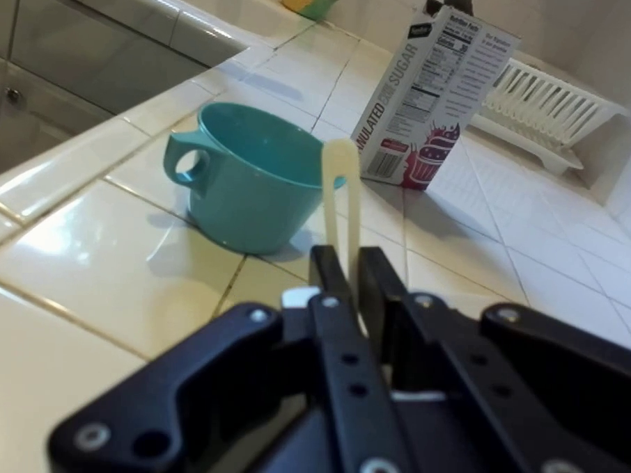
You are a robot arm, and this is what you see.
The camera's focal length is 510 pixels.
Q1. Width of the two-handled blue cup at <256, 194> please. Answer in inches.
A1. 3.6in

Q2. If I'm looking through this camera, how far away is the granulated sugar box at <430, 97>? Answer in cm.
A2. 46.5cm

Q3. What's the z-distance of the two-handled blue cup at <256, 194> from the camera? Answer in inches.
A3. 10.8in

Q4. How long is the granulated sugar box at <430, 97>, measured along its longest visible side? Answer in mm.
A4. 164mm

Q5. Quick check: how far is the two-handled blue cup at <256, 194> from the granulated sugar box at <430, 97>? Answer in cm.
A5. 26.7cm

